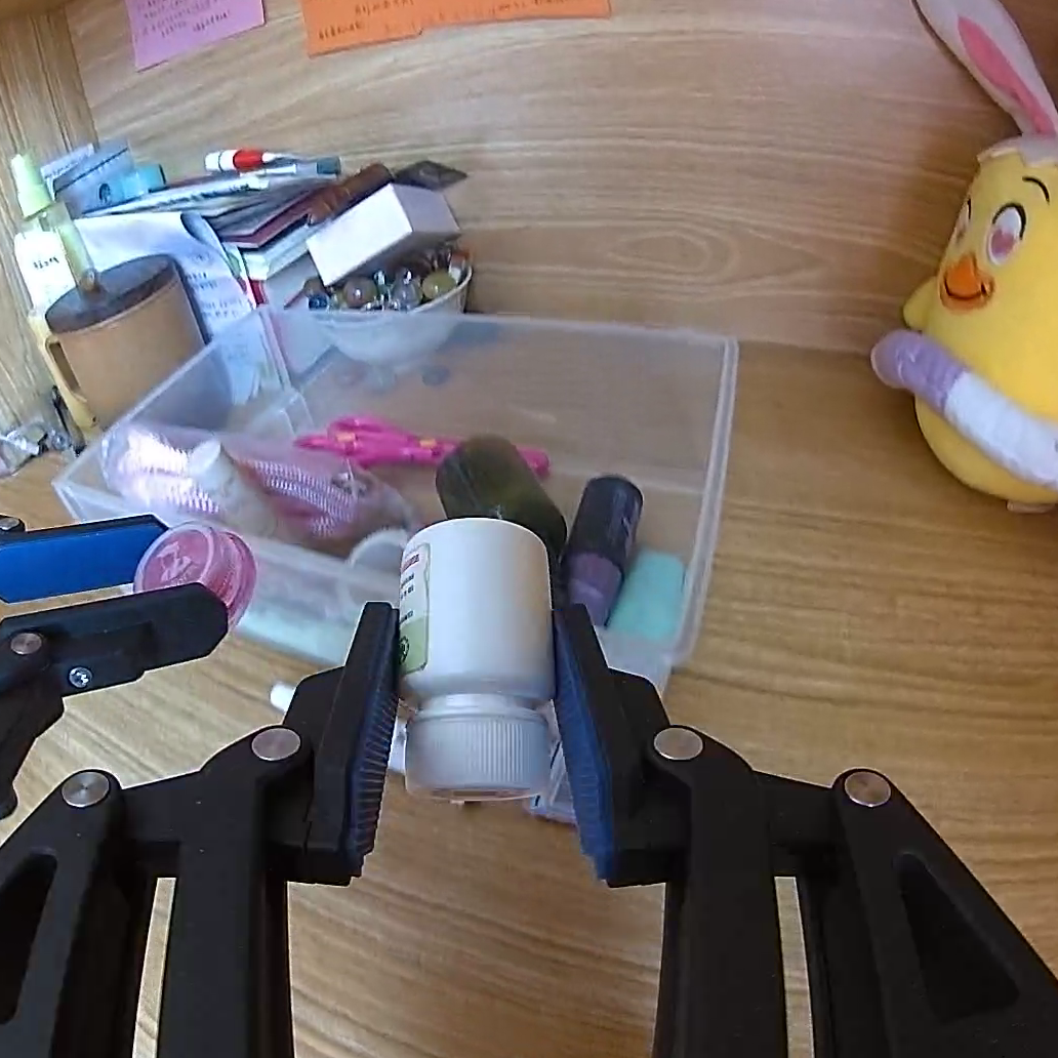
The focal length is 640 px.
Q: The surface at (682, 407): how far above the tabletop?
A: About 3.8 cm.
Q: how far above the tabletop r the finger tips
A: About 9.3 cm.
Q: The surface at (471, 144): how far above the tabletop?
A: About 12.8 cm.
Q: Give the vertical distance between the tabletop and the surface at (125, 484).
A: About 8.3 cm.
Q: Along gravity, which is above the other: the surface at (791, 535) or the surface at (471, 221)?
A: The surface at (471, 221).
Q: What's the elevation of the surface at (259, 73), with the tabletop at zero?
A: About 20.6 cm.
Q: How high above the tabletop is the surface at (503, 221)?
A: About 7.4 cm.
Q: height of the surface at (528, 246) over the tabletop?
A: About 5.6 cm.
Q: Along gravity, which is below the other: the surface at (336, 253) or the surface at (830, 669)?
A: The surface at (830, 669).
